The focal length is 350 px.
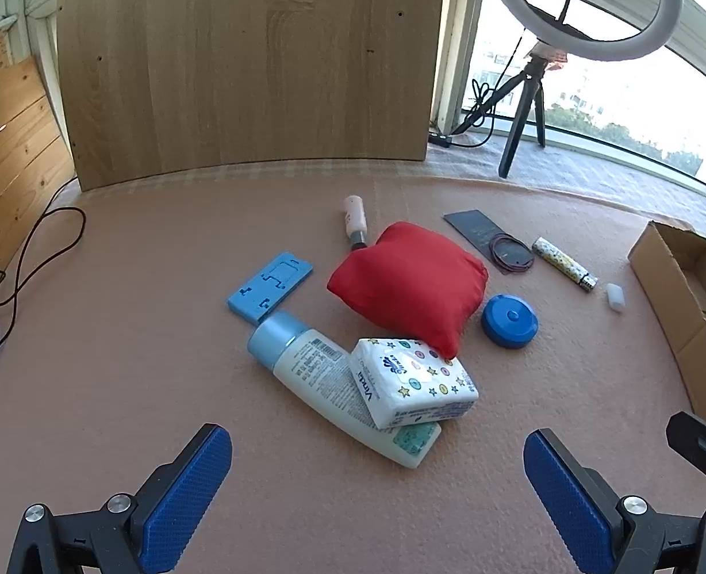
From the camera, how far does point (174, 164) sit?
0.438m

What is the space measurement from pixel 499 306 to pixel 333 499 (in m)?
0.218

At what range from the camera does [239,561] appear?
0.178 meters

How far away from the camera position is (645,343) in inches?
11.56

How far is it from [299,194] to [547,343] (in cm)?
33.6

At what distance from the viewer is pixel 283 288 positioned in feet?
1.076

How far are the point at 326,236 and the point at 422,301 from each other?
0.170 metres

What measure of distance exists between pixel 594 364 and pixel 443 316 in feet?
0.591

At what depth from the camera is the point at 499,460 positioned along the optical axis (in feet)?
0.737

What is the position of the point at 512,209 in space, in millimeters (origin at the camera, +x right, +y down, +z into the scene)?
(212, -108, 436)

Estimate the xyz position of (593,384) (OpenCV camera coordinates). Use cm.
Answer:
(22.2, 8.6, 26.4)

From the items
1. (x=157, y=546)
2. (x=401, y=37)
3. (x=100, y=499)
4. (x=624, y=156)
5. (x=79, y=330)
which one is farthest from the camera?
(x=624, y=156)

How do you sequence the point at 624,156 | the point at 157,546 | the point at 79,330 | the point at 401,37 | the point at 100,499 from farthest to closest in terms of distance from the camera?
1. the point at 624,156
2. the point at 401,37
3. the point at 79,330
4. the point at 100,499
5. the point at 157,546

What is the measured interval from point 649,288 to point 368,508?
40.9 centimetres

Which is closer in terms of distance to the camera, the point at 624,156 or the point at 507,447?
the point at 507,447

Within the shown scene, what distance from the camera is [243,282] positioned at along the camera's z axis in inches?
13.39

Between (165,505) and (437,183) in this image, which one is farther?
(437,183)

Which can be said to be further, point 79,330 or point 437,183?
point 437,183

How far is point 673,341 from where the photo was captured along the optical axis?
269 millimetres

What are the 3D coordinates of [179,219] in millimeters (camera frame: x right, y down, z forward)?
(-223, -90, 414)

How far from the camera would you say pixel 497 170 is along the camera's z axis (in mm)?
510

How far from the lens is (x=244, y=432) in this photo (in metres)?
0.241

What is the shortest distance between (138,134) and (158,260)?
0.201 meters
